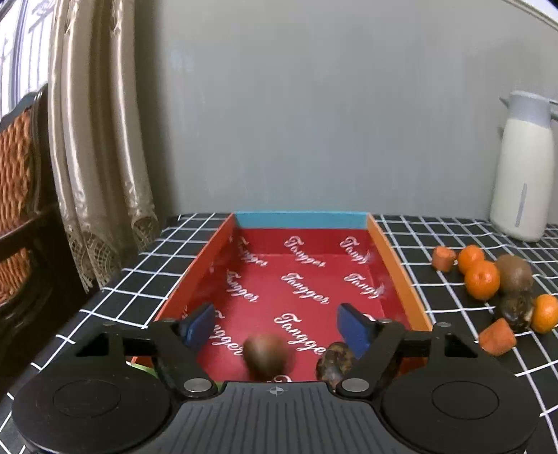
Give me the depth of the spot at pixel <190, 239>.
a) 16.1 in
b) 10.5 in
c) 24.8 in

a)

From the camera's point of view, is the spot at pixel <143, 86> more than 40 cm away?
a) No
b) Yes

b)

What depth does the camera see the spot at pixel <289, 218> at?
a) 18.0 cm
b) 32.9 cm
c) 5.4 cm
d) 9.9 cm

b)

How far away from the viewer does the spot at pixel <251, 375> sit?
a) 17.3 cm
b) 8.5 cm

a)

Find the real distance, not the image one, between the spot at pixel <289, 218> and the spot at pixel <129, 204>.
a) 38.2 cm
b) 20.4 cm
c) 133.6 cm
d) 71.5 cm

a)

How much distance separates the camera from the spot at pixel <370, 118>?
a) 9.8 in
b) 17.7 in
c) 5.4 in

b)

